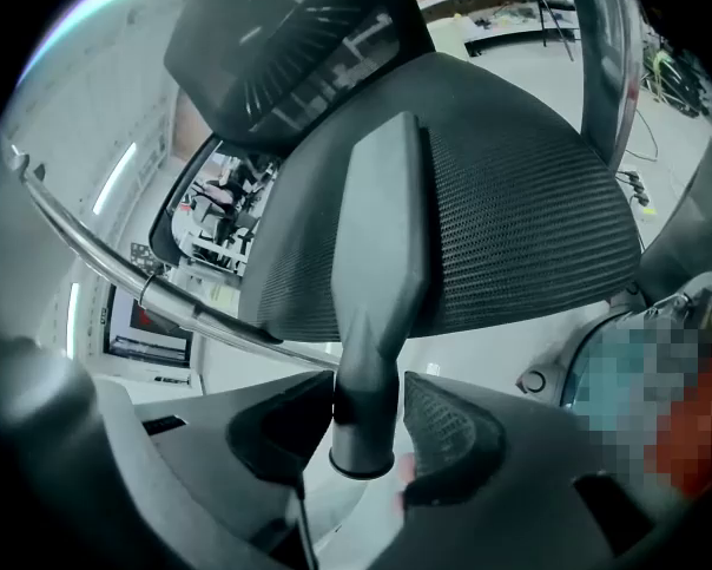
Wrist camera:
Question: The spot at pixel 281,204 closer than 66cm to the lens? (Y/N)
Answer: Y

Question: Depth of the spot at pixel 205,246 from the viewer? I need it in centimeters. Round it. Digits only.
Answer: 139

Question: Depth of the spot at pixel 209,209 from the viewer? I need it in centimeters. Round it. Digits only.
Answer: 153

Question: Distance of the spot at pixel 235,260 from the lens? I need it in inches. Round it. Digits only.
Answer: 102

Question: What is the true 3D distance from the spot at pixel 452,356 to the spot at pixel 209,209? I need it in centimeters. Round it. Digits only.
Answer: 242

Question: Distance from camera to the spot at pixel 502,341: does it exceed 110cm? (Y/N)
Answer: N

